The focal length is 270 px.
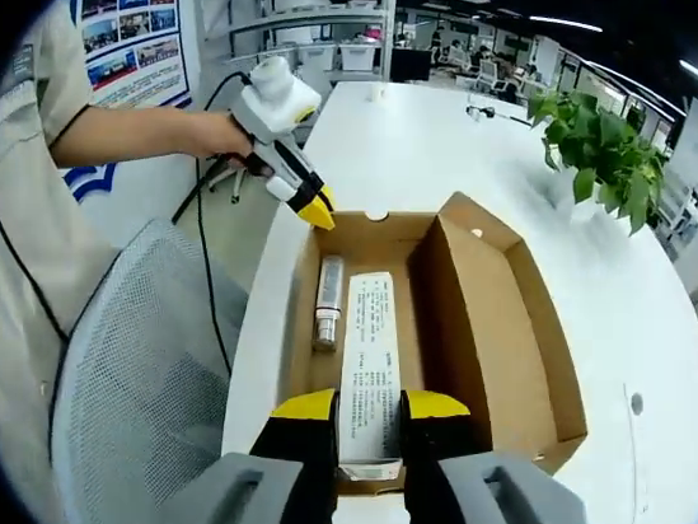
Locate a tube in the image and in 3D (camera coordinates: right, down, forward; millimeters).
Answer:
[328, 300], at (-24, 44, 305)

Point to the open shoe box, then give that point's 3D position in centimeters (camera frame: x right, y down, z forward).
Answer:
[520,342], at (19.6, 9.2, 25.2)

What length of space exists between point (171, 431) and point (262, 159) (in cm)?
31.6

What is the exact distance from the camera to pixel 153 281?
0.23m

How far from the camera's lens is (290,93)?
0.22m

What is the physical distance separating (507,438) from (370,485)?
0.383 feet

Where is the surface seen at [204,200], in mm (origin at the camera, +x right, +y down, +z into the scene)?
(-1132, -485, 1833)

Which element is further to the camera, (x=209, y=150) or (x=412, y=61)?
(x=412, y=61)

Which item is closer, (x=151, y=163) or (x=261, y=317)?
(x=261, y=317)

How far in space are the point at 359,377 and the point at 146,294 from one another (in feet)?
0.79

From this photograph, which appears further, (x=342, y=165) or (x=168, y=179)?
(x=168, y=179)

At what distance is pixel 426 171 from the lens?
55.6 centimetres

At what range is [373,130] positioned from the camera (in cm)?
72.2

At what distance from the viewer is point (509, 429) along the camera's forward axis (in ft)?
0.53

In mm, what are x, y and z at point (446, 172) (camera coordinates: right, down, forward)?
(218, -206, 556)

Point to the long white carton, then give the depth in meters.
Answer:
(370,363), 0.117 meters

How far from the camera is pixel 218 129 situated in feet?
0.75

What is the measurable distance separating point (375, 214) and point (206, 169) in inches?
83.34

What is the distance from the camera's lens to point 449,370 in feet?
0.79

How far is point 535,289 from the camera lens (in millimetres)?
298
